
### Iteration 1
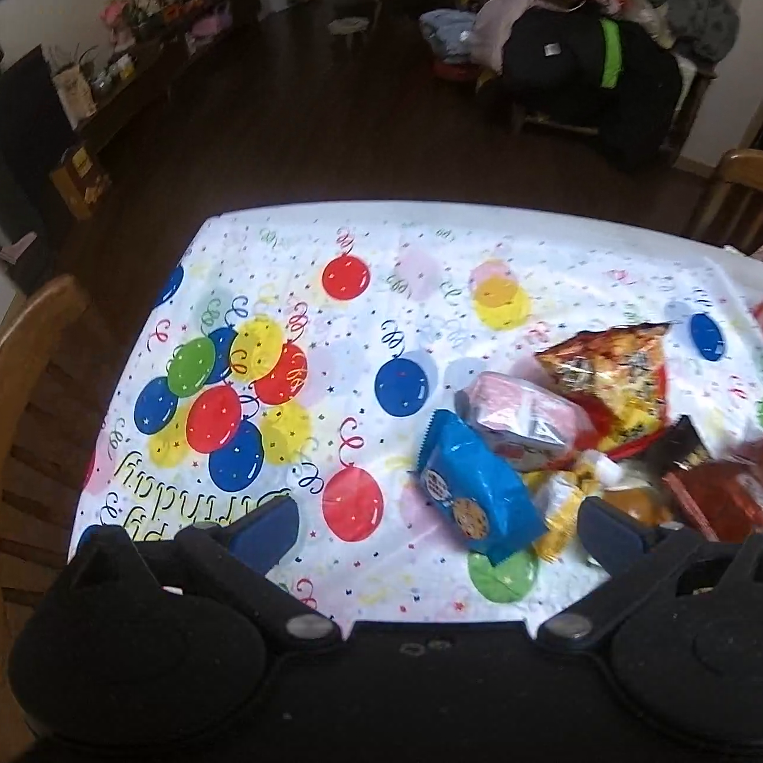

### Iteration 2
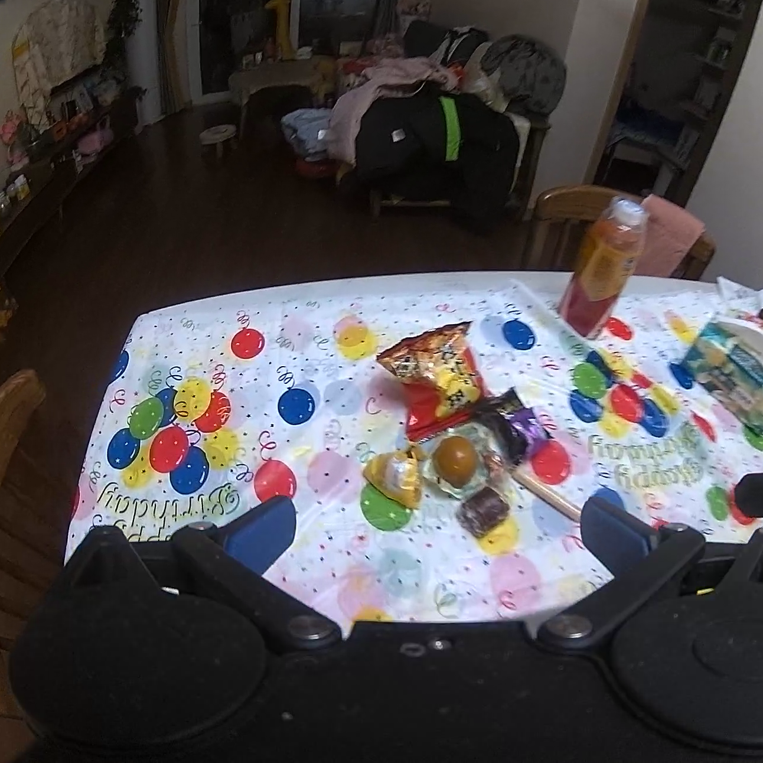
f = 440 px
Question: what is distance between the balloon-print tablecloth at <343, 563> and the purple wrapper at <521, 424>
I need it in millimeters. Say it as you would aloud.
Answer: two hundred five millimetres

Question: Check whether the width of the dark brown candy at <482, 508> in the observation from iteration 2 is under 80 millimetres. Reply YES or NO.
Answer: YES

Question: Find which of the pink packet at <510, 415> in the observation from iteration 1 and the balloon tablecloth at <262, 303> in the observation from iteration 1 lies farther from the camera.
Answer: the balloon tablecloth

